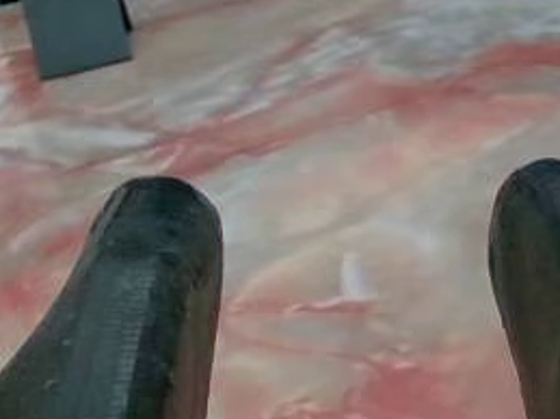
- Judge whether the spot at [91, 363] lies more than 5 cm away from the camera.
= yes
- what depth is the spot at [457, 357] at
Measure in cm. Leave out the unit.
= 28
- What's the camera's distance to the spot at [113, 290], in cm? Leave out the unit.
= 7
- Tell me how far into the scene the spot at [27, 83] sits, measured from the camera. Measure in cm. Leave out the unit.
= 61
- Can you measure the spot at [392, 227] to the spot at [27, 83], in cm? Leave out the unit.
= 35
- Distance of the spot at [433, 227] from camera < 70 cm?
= yes
